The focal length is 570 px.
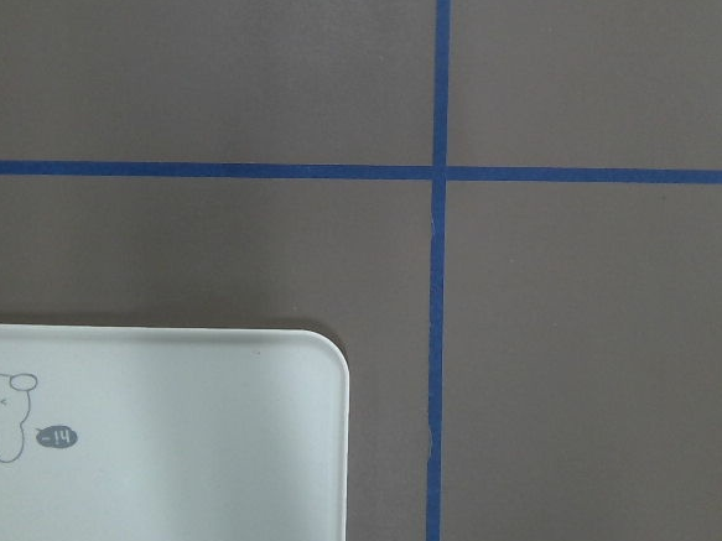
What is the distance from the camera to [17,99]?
1.323 feet

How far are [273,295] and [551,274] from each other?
0.203m

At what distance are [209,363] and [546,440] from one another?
250mm

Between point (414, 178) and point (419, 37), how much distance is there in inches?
4.05

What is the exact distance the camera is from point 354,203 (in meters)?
0.414

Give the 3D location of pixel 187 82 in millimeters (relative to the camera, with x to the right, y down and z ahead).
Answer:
(-125, -136, 409)

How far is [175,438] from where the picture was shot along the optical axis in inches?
15.93

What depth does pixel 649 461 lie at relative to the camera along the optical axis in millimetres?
423

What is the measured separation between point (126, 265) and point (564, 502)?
0.361 meters

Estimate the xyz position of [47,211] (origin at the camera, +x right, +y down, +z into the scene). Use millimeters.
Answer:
(-224, -43, 404)

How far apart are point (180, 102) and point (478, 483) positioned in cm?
35.1

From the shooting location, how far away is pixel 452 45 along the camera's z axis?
1.368ft

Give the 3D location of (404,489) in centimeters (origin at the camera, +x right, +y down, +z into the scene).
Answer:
(3.1, 15.9, 41.4)

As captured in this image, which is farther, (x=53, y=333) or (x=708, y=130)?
(x=708, y=130)

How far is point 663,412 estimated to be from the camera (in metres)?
0.424

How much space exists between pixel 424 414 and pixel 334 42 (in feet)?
0.909

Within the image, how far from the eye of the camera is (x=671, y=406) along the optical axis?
0.424m

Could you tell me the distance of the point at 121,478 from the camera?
40.3 centimetres

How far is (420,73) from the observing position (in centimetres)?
41.6
